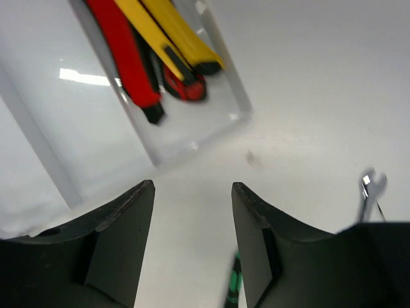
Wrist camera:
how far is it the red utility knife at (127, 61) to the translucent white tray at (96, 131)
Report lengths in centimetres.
They're about 7.1 cm apart.
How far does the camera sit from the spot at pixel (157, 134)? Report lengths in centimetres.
Close to 24.0 cm.
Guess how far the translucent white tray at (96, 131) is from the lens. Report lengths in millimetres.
Looks like 230 mm.
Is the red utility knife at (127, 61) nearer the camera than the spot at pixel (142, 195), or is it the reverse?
Should be the spot at pixel (142, 195).
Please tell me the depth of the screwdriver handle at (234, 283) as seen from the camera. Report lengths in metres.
The screwdriver handle at (234, 283) sits about 0.273 m away.
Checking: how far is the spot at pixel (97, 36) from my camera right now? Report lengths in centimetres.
The spot at pixel (97, 36) sits about 21.8 cm away.
